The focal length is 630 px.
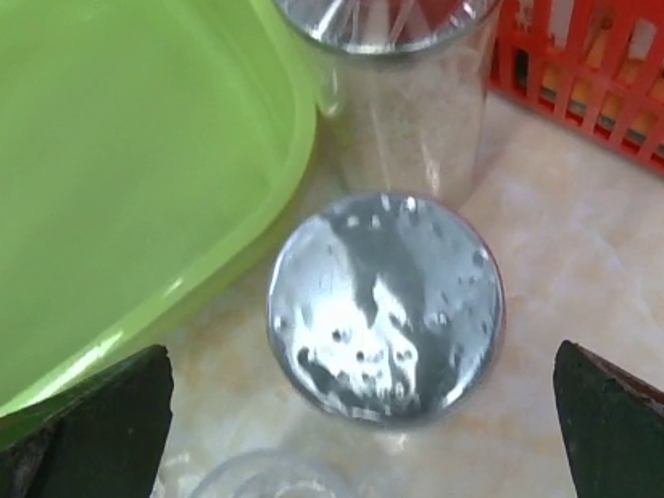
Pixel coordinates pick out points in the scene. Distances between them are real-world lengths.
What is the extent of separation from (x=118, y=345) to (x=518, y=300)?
0.568 ft

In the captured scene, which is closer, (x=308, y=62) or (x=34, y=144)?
(x=308, y=62)

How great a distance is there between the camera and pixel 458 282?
0.145 m

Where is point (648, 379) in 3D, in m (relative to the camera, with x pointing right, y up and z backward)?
(0.142, -0.058, -0.269)

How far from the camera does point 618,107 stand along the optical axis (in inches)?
10.26

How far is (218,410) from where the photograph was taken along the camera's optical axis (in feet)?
0.973

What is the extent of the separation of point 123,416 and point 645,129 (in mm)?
238

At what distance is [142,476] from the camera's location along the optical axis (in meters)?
0.129

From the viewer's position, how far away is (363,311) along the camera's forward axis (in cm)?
14.6

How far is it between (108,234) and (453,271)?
0.755 ft

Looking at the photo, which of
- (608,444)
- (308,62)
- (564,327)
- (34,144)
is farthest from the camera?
(34,144)

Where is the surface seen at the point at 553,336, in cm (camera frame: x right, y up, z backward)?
(10.2, -4.0, -28.1)

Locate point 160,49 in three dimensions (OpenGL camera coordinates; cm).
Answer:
(-9.2, 10.8, -35.4)

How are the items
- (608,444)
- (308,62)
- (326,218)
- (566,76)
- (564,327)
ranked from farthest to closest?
(564,327), (566,76), (308,62), (326,218), (608,444)

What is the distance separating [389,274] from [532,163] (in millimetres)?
187

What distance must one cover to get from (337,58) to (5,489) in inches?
5.06

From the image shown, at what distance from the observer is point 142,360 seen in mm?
133

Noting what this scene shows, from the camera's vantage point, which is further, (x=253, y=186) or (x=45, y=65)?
(x=45, y=65)

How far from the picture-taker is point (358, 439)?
0.283 metres

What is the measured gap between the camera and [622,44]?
0.709ft

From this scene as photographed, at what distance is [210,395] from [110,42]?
8.00 inches

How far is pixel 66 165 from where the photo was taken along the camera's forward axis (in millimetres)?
343

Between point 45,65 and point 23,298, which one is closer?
point 23,298
